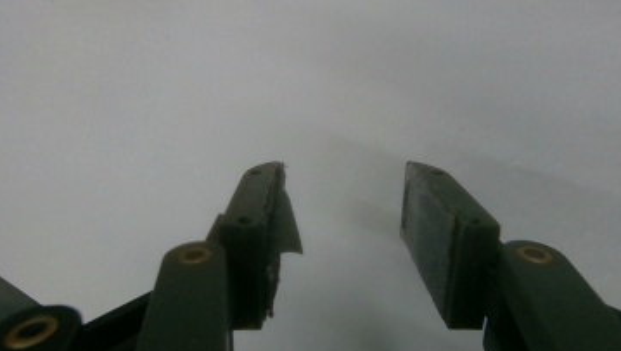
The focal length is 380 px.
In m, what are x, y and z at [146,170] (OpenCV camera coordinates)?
(-0.074, -0.002, 0.168)

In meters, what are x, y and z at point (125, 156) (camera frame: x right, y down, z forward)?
(-0.085, -0.009, 0.172)

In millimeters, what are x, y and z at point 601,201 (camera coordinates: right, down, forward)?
(99, 9, 128)

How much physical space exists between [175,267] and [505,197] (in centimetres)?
11.6

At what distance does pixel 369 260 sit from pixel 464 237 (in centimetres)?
6.9

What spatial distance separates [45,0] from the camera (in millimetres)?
205

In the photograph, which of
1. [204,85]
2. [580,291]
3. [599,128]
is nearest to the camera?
[580,291]

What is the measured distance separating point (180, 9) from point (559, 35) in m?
0.168

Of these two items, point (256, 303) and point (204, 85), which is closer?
point (256, 303)

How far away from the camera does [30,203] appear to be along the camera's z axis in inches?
7.01

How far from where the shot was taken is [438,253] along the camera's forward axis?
8.3 cm

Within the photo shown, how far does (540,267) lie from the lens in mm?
67

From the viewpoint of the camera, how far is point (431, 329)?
131mm

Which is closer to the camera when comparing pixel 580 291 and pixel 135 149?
pixel 580 291

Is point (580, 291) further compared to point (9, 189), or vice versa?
point (9, 189)

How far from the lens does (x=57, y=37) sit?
198 millimetres

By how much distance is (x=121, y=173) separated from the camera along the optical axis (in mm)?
170

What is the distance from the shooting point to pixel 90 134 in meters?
0.179

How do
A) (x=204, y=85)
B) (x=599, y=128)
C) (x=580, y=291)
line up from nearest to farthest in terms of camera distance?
(x=580, y=291) < (x=599, y=128) < (x=204, y=85)

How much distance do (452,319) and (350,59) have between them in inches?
4.45

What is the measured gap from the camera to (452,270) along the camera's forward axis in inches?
3.00

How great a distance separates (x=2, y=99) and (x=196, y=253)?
0.195 meters

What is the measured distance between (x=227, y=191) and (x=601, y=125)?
0.143 m
